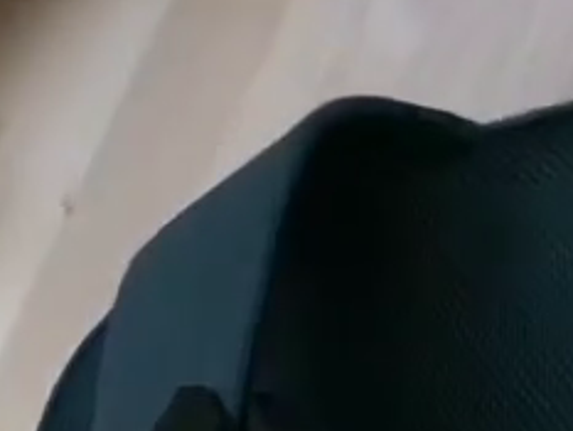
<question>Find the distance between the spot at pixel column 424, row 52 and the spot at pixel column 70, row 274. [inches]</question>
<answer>6</answer>
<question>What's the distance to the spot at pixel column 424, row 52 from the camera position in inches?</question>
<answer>11</answer>
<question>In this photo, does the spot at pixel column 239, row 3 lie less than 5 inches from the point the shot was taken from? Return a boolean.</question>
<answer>false</answer>
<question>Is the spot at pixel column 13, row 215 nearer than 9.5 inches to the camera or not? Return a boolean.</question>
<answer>false</answer>
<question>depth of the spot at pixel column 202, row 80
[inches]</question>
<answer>12</answer>
